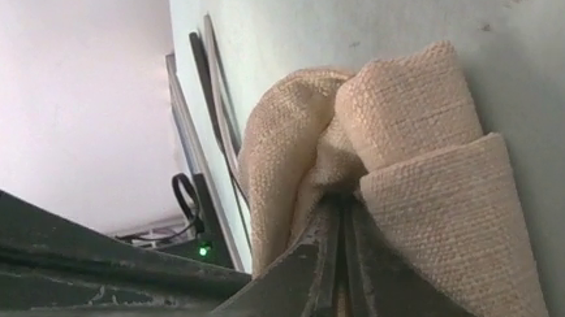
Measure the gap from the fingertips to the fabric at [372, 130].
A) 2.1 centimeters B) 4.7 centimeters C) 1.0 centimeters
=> B
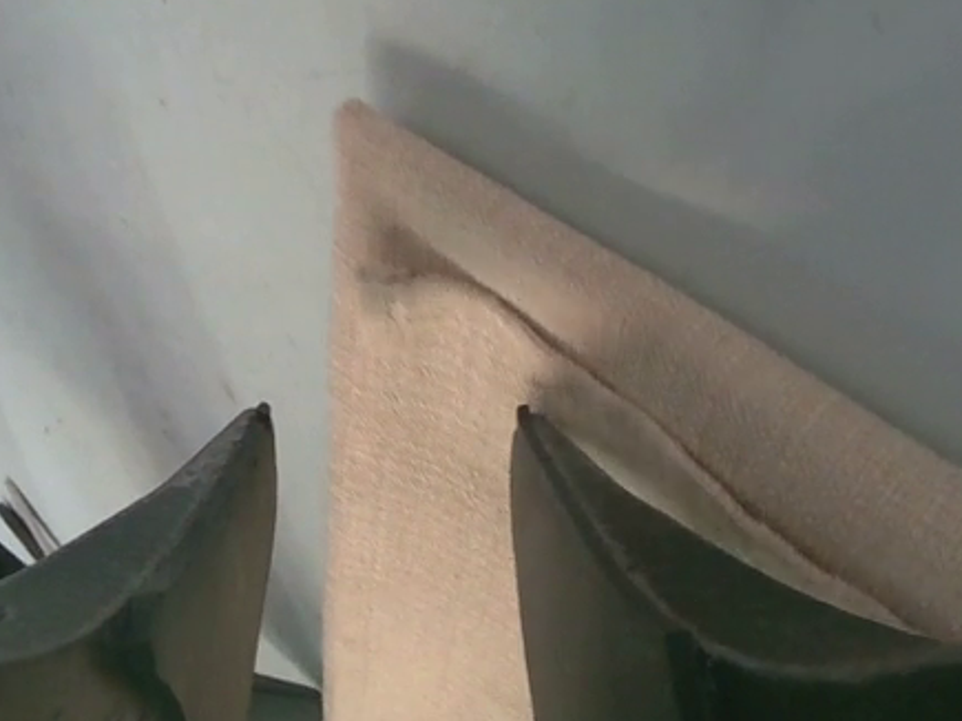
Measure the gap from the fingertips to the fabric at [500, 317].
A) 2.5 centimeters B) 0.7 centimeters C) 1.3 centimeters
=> A
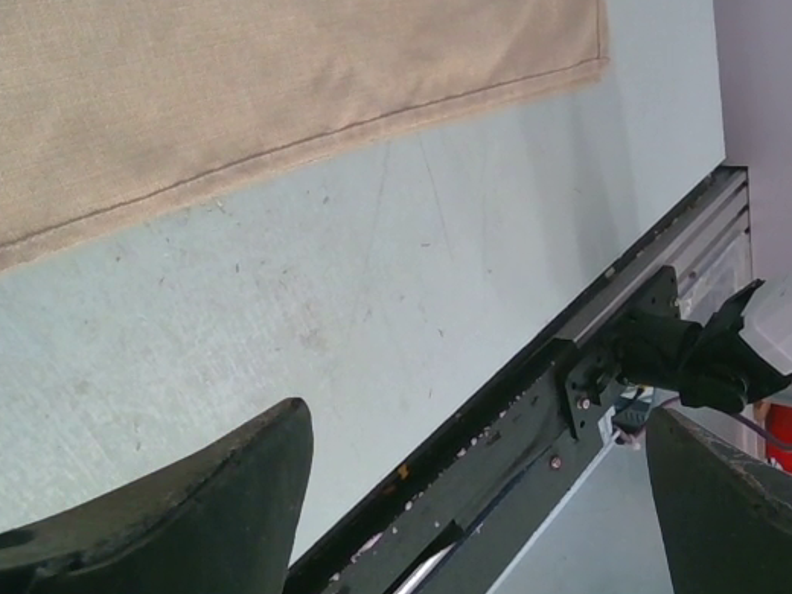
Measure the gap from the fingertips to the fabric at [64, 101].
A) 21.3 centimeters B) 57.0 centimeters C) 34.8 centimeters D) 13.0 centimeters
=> A
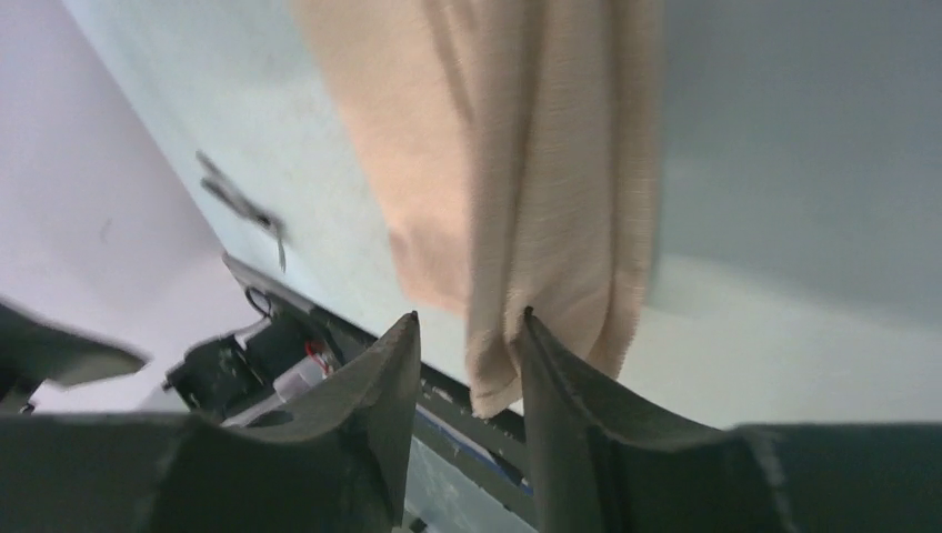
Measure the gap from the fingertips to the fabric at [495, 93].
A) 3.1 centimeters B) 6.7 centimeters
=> B
